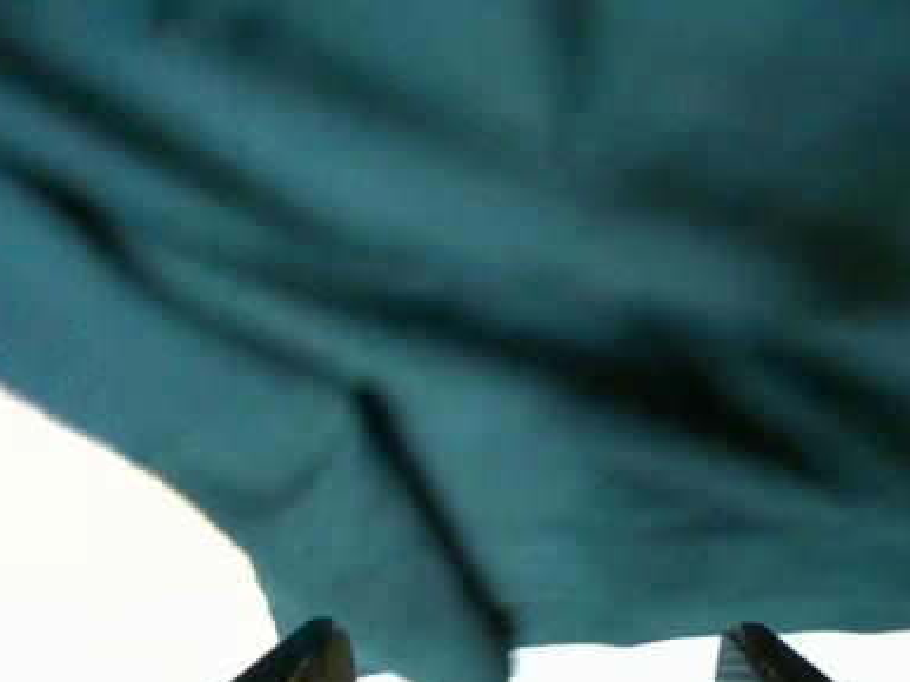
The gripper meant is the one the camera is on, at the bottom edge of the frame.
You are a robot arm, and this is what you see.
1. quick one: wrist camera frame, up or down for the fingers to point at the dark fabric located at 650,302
Move the hand up.
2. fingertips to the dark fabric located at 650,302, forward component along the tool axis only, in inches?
3.2 in or so.
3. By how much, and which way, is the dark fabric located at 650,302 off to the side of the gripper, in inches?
Probably 1.0 in right.
